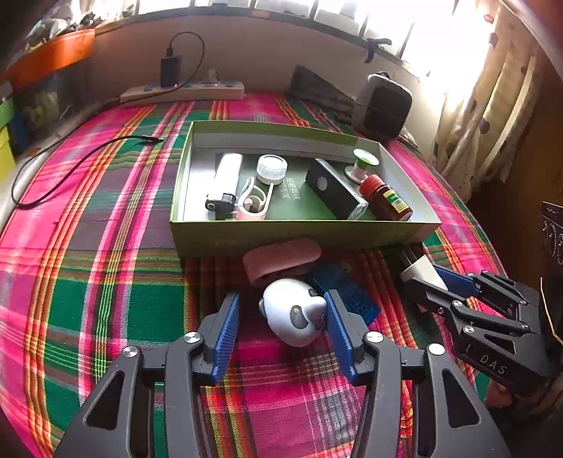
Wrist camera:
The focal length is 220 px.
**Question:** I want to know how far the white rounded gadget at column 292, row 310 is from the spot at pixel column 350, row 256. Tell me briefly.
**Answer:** Approximately 8.4cm.

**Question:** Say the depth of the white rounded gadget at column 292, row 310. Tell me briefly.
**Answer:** Roughly 10.6cm.

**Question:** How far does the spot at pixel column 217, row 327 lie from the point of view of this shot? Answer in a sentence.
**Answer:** It's roughly 8.4cm from the lens.

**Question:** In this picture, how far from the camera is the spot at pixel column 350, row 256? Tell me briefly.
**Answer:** Looks like 16.9cm.

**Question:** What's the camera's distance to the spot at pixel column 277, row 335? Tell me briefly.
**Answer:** Somewhere near 10.8cm.

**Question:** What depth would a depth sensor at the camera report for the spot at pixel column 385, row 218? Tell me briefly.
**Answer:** Around 19.4cm.

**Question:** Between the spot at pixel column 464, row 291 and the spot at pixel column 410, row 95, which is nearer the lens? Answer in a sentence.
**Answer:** That would be the spot at pixel column 464, row 291.

